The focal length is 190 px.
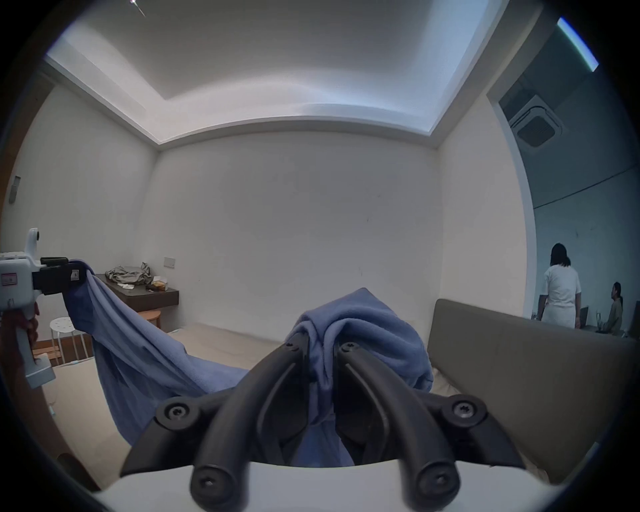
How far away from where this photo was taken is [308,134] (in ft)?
4.947

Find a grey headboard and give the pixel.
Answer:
(519,363)

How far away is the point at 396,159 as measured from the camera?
56.86 inches

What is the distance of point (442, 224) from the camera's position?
54.17 inches

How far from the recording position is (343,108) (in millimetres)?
1410

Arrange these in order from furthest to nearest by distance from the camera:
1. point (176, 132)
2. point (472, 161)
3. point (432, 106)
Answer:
point (176, 132) > point (432, 106) > point (472, 161)

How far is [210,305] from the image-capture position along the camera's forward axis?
1448mm

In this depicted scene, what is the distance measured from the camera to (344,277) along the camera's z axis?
4.576 feet

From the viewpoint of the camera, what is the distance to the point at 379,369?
0.069 meters

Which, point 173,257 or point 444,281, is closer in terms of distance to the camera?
point 444,281

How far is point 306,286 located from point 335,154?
112.8 cm

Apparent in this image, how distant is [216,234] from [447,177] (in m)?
2.054

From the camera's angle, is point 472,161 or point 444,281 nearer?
point 472,161

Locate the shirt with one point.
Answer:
(360,329)

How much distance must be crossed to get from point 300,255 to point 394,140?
1350 mm

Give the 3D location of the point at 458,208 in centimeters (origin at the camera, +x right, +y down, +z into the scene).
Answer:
(104.4, -36.4, 115.0)

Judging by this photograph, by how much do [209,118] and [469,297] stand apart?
9.392 feet

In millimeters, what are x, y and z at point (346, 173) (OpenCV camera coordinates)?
(224, -683, 1457)

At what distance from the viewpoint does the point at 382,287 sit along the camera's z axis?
4.500 ft
